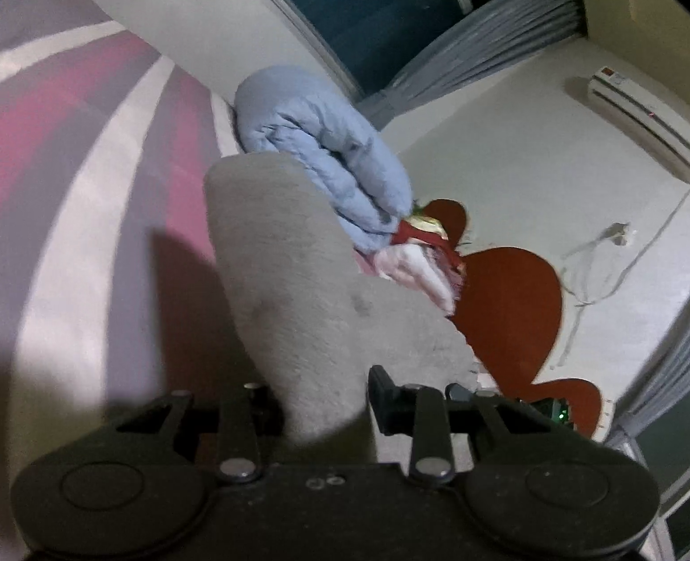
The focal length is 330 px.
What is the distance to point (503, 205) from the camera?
4.812 feet

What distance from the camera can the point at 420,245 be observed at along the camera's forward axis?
1.033m

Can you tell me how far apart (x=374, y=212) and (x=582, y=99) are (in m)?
1.669

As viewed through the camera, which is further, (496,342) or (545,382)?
(496,342)

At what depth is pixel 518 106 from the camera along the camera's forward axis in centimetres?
160.6

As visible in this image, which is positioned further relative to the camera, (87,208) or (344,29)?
(344,29)

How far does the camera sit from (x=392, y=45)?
4.687 feet

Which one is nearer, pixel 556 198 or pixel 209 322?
pixel 209 322

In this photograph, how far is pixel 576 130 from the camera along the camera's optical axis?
135.2 cm

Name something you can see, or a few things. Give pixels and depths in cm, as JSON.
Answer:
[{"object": "bed", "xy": [90, 178], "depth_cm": 19.6}, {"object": "folded blue quilt", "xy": [326, 152], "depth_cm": 74.2}]

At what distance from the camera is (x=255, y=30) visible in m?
1.078

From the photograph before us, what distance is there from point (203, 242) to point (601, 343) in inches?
54.37

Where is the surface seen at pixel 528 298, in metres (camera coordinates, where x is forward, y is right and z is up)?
(1.217, 0.753, -0.067)

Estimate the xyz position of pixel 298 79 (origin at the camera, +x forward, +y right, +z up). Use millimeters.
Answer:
(712, -110, 502)

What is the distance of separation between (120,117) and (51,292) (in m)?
0.277

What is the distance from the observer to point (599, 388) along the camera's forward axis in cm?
94.3

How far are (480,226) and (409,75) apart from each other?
2.823 ft

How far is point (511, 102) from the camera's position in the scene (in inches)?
64.70
